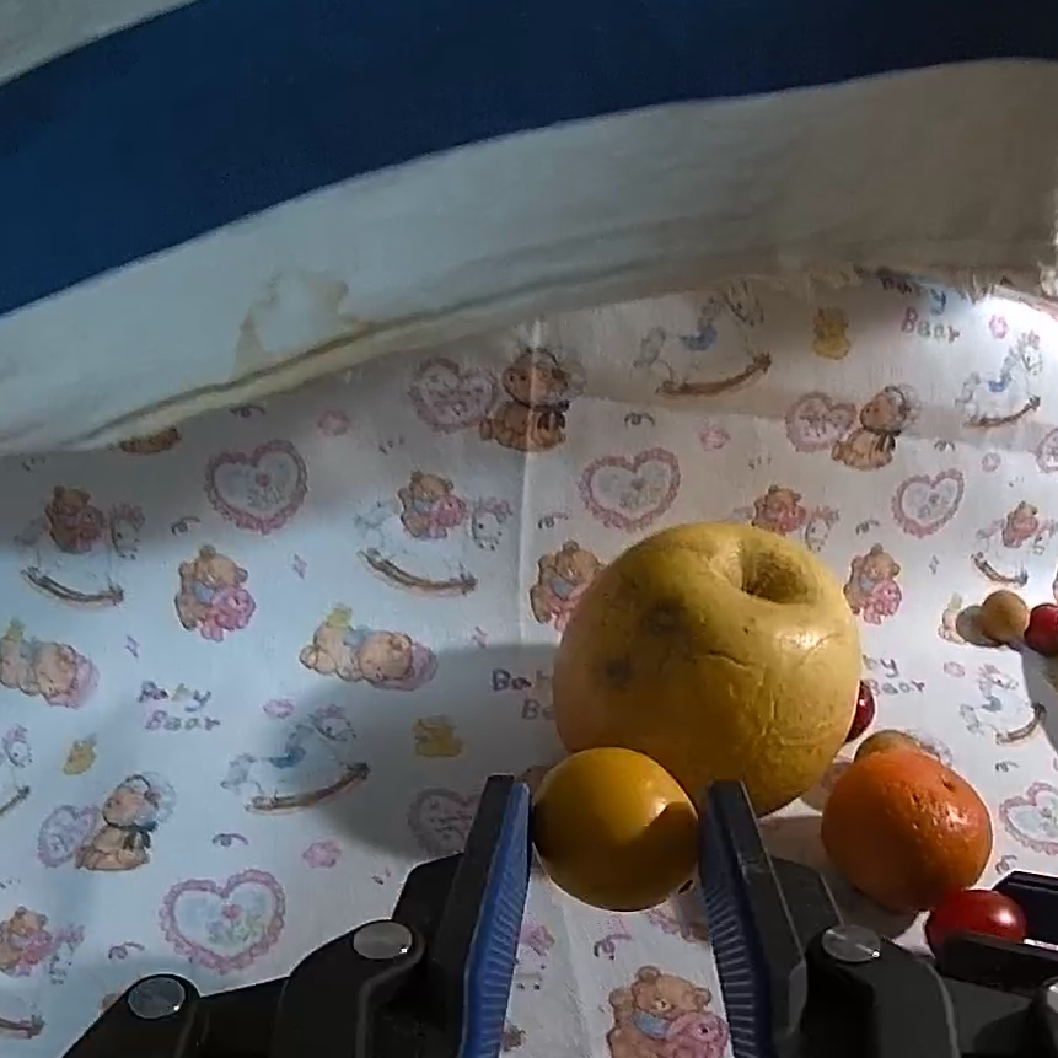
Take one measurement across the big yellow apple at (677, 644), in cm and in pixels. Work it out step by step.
Real span ≈ 7.9 cm
Edges: (579, 605), (850, 713)
Span in the image = √((850 - 579)² + (713 - 605)²) = 292 px
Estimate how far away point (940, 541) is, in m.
0.313
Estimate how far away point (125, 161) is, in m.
0.125
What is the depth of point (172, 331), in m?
0.143
